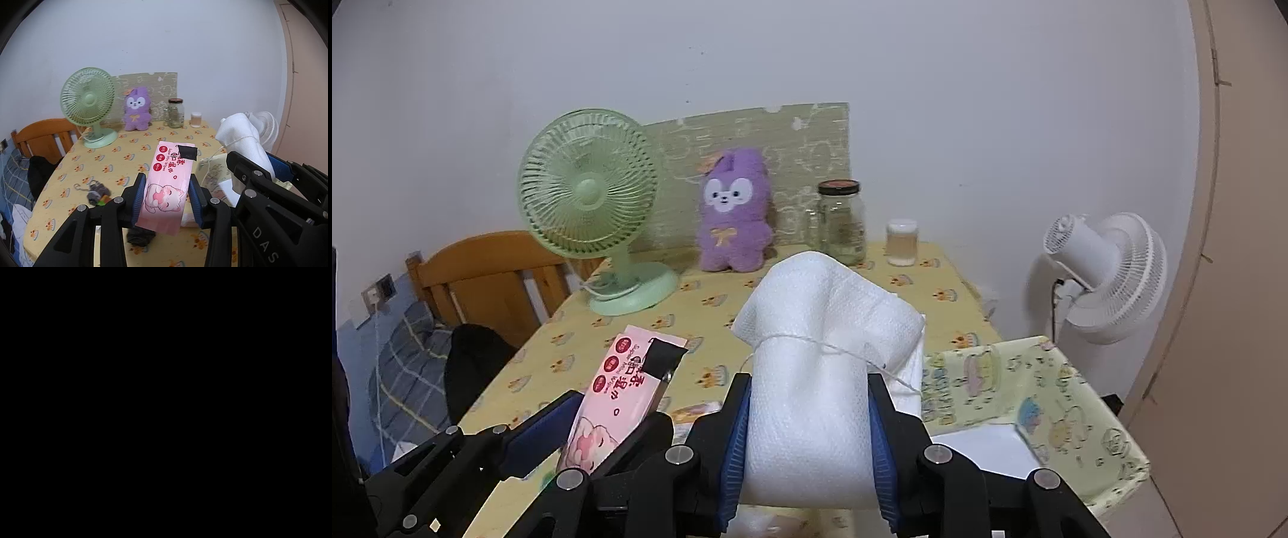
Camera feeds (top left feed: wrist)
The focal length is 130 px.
1. farther from camera: the green desk fan near (88, 102) or the small grey keychain plush near (96, 191)?
green desk fan
2. narrower than 30 centimeters, the purple plush near (136, 111)? (Y/N)
Y
3. What depth does the camera see the small white-lidded pot near (196, 120) at (centimetres)? Just the number.
62
